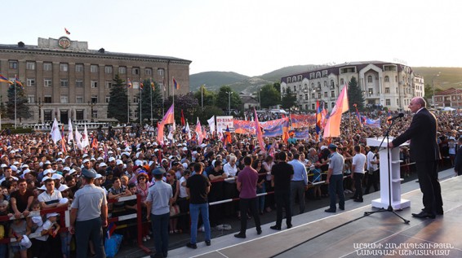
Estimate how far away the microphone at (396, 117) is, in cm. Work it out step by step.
Edges: (387, 120), (404, 114)
Real size parallel to the image plane ≈ 34.7 cm
Size in the image = √((404 − 387)² + (120 − 114)²) = 18 px
Focal length ≈ 320 px
Distance from the camera = focal length × real size / size in the image = 320 × 34.7 / 18 = 616.9 cm
